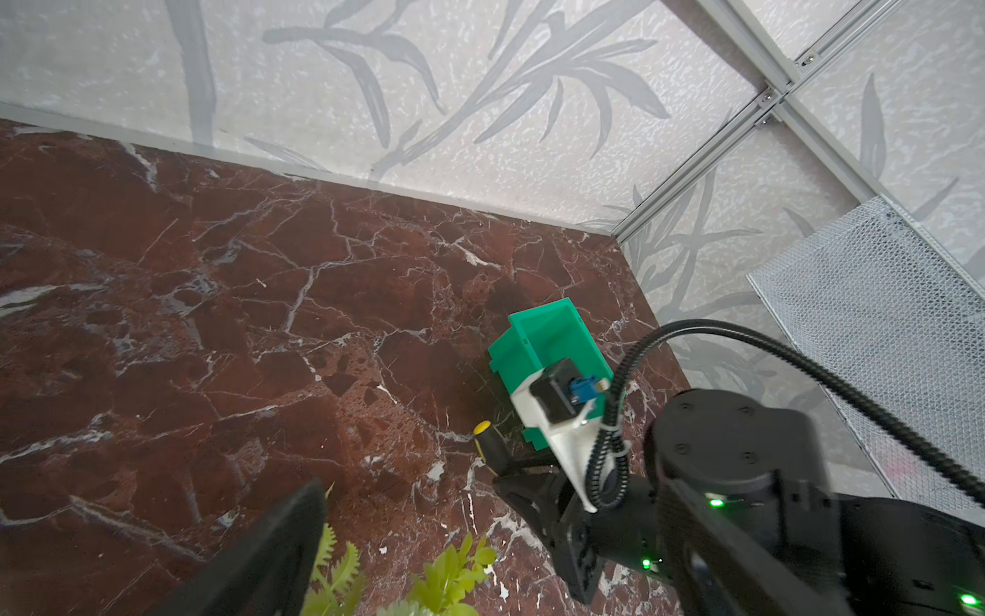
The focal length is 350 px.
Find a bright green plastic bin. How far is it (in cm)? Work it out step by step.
Location: (549, 334)
Edge pixels: (492, 368), (592, 338)
Size in the image = √((592 - 492)² + (368 - 338)²) = 104 px
Physical size ≈ 13.9 cm
Depth = focal length · physical size / size in the image = 350 · 13.9 / 104 = 46.8 cm
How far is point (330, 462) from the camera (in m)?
0.31
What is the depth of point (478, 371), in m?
0.44
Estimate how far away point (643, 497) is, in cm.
23.2
